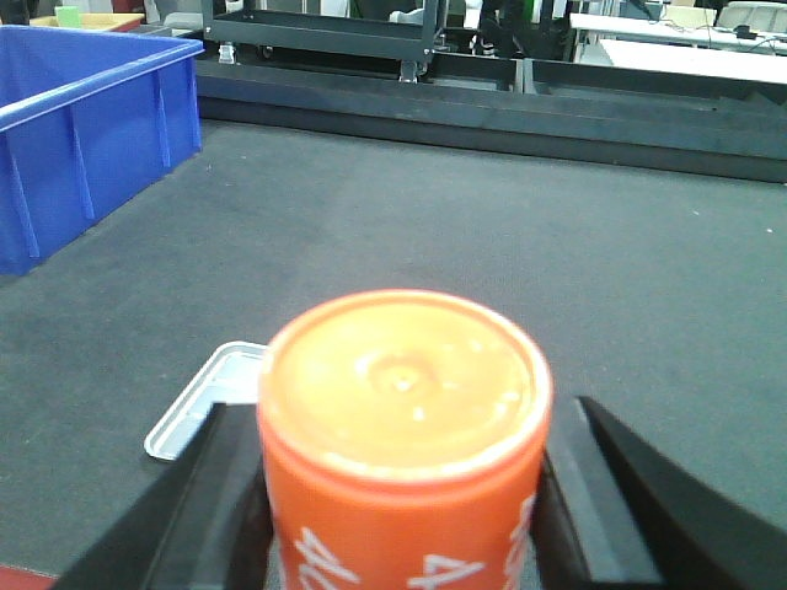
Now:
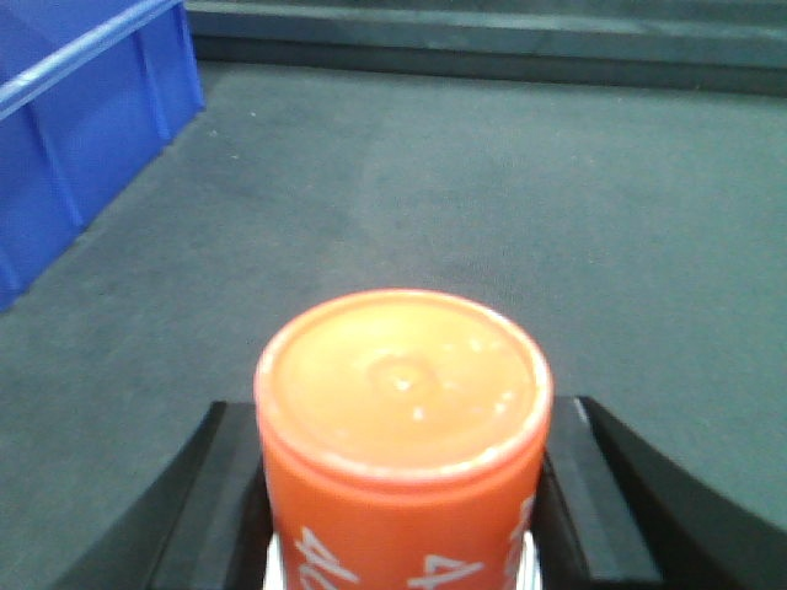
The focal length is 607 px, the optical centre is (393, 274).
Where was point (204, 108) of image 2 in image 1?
[201, 150]
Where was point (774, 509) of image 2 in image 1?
[656, 425]
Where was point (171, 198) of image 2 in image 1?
[170, 209]
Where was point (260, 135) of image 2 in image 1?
[249, 171]
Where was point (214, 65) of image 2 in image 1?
[210, 122]
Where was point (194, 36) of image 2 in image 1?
[197, 93]
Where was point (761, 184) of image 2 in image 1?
[661, 227]
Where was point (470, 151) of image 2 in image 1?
[428, 193]
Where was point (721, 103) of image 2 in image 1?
[633, 174]
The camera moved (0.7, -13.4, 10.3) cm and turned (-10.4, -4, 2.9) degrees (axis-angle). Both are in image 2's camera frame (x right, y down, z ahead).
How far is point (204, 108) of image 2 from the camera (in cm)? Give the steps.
Match in image 1: (201, 150)
Lens distortion: small
With the camera's turn undone = (201, 150) rotated by (10.4, 4, -2.9) degrees = (229, 43)
Parallax in y = 43 − 108 = -65 px
Pixels from centre = 43 − 274 = -231 px
Depth = (focal length × move down − pixels from centre × move ahead) / parallax = (607 × (-13.4) − (-231) × 10.3) / (-65) = (-8133.8 − (-2379.3)) / (-65) = -5754.5 / (-65) = 88.5 cm
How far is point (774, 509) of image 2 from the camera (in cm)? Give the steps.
Match in image 1: (656, 425)
Lens distortion: small
With the camera's turn undone = (656, 425) rotated by (10.4, 4, -2.9) degrees = (705, 300)
Parallax in y = 300 − 509 = -209 px
Pixels from centre = 300 − 274 = 26 px
Depth = (focal length × move down − pixels from centre × move ahead) / parallax = (607 × (-13.4) − 26 × 10.3) / (-209) = (-8133.8 − 267.8) / (-209) = -8401.6 / (-209) = 40.2 cm
